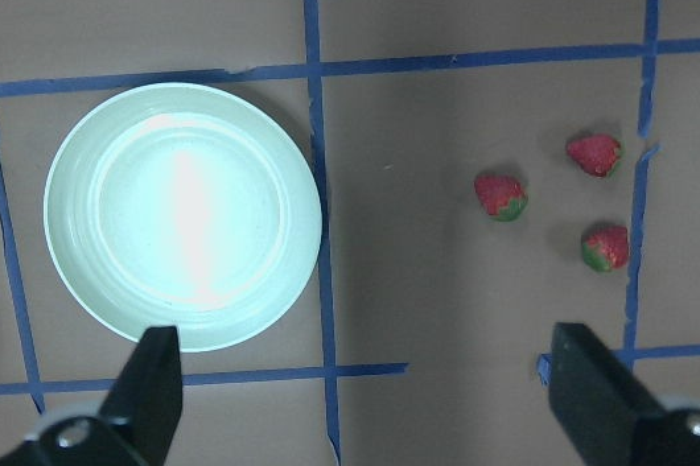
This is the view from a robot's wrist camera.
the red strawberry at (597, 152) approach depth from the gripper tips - 28.2 cm
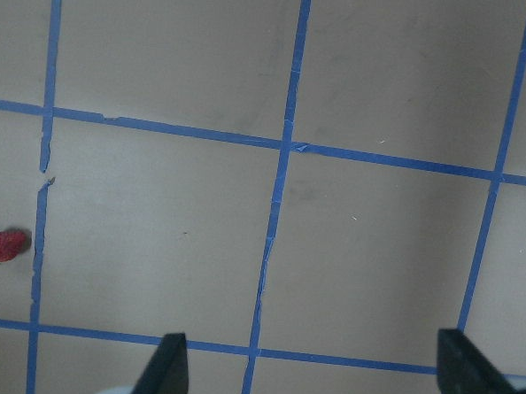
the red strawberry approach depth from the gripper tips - 25.2 cm
